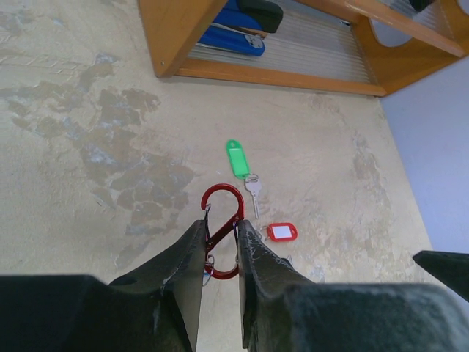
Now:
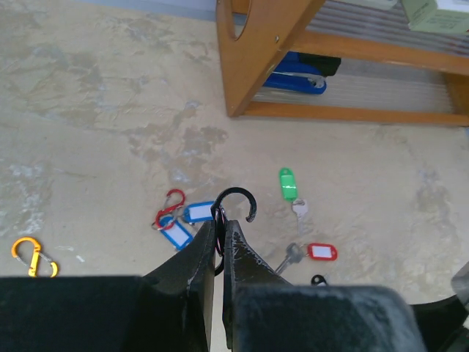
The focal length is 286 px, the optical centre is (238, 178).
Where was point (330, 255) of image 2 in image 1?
[290, 234]
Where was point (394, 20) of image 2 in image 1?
out of view
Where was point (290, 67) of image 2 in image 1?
[230, 18]
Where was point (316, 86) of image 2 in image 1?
[255, 46]
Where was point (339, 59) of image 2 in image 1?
[281, 12]
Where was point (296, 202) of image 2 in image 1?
[249, 178]
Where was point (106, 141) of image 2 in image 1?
out of view
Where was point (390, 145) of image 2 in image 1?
[326, 114]
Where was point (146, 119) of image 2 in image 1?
[35, 74]
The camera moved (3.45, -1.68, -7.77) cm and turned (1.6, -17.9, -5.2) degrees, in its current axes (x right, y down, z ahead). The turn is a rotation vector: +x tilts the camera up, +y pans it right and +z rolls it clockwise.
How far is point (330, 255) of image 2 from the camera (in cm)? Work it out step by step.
Match in image 1: (290, 234)
Lens distortion: small
With the camera's turn undone = (290, 234) rotated by (-1.6, 17.9, 5.2) degrees = (385, 259)
Shift in x = 385 - 330 = 55 px
Pixels from centre = 385 - 238 = 147 px
Depth = (focal length · move right - pixels from centre · move ahead) / shift = (286 · 3.45 - 147 · (-7.77)) / 55 = (986.7 - (-1142.19)) / 55 = 2128.89 / 55 = 38.7 cm
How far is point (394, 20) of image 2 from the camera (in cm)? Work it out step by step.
Match in image 1: out of view, so can't triangulate
Depth ≈ 31.5 cm
